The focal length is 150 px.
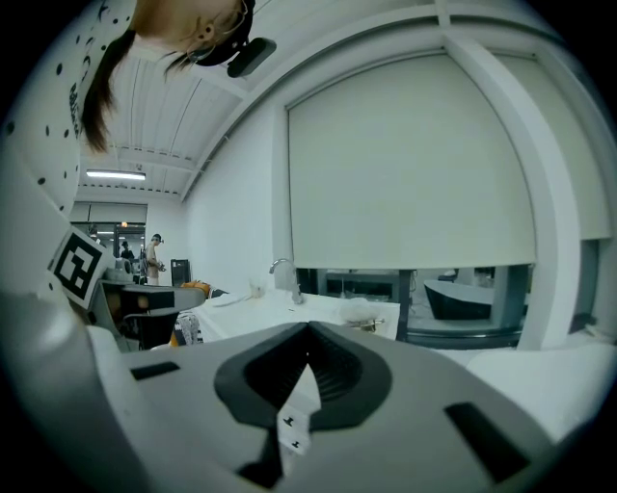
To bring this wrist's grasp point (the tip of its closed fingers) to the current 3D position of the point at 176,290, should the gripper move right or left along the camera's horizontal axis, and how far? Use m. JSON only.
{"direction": "left", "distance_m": 0.148}

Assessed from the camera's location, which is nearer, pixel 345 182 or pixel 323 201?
pixel 345 182

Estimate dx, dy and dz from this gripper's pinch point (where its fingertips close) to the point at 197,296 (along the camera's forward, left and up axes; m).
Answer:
(0.044, 0.135, -0.010)

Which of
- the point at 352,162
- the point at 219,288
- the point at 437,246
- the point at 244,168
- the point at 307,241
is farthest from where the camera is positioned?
the point at 219,288

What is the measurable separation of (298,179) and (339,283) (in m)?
1.067

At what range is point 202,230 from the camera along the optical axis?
1.970 m

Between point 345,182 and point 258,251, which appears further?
point 258,251

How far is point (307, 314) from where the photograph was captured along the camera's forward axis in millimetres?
659

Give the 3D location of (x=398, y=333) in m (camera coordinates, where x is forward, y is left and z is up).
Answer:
(0.715, -0.530, -0.527)

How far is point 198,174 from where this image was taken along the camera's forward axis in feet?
7.852

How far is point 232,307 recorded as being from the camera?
75.0 cm

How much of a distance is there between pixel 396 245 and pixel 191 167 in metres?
3.281

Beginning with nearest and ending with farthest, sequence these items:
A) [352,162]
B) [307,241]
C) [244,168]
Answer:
1. [352,162]
2. [307,241]
3. [244,168]

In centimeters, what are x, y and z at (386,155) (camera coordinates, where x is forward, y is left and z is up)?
(70.0, -43.5, 52.0)

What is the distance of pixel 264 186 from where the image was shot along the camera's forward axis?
104.1 cm

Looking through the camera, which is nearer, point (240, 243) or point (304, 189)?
point (304, 189)

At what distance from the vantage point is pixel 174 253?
2.948m

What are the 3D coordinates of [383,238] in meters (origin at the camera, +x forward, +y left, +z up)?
(0.736, -0.394, 0.041)

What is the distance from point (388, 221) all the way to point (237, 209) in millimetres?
1256

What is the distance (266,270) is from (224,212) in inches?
37.51

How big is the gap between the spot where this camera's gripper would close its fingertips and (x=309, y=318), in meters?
0.583

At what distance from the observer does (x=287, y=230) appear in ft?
3.639

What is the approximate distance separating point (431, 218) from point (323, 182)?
0.688 metres

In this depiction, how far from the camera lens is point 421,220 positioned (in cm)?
62.0

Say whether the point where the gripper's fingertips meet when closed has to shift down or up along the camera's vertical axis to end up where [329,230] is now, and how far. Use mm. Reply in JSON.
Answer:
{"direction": "up", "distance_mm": 152}

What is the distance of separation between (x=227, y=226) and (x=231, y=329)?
119.2 cm

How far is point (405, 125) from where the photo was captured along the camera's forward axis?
61.4 centimetres
